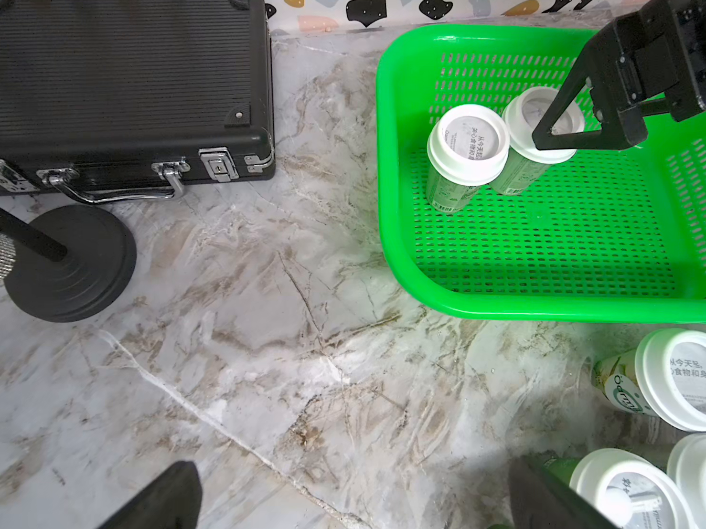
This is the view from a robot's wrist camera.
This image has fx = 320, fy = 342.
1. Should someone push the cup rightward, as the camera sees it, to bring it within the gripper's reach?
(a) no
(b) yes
(a) no
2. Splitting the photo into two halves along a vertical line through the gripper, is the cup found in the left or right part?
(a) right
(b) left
(a) right
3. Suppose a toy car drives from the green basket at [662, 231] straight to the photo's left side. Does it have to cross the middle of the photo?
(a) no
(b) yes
(b) yes
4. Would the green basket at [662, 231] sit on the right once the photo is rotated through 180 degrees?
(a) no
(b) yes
(a) no
